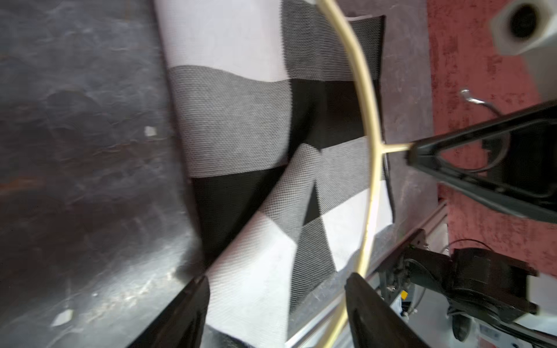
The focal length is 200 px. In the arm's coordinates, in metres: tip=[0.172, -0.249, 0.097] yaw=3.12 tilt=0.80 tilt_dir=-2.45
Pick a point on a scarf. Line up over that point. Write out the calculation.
Scarf: pixel (250, 270)
Where the gripper would land: (217, 240)
Gap right in the picture ≈ 0.014 m
Gap up in the picture ≈ -0.017 m
Picture right, in the arm's axes = (cos(yaw), sin(yaw)) = (cos(3.12), sin(3.12)) = (-1.000, 0.022)
Picture up, in the arm's axes = (-sin(yaw), cos(yaw)) = (-0.022, -1.000)
Move = gap right * picture right + gap up * picture up = 0.014 * (-1.000, 0.022) + (-0.017) * (-0.022, -1.000) = (-0.014, 0.017) m
Target = tip + move = (0.172, -0.249) + (-0.014, 0.017) = (0.158, -0.232) m
Length of the move = sqrt((-0.014)^2 + 0.017^2) = 0.022 m
Lined up before the move (within 0.02 m)? 0.022 >= 0.02, so no
